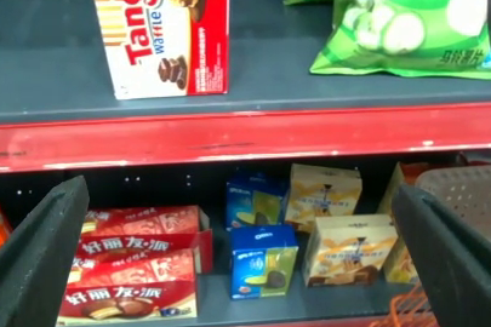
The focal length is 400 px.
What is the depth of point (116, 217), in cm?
61.3
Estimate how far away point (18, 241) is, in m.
0.090
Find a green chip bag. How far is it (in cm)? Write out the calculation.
Pixel: (412, 33)
Opposite edges: (335, 28), (487, 33)
Size in pixels = √((487 − 335)² + (33 − 28)²) = 152 px
Real size ≈ 13.0 cm
Depth = focal length × real size / size in pixels = 400 × 13.0 / 152 = 34.2 cm
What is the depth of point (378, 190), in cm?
74.7
